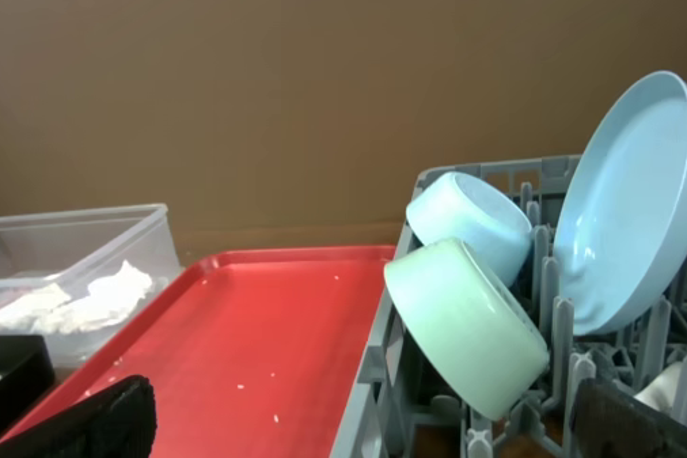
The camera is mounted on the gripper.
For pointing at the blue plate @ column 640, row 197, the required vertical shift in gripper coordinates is down.
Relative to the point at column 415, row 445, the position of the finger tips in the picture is higher.
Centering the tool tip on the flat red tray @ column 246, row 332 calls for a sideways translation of 12 cm to the left.
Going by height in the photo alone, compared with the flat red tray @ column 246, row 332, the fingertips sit lower.
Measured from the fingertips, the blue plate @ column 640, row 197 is 31 cm away.
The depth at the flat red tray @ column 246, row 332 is 45 cm.
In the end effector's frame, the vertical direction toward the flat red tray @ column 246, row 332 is down.
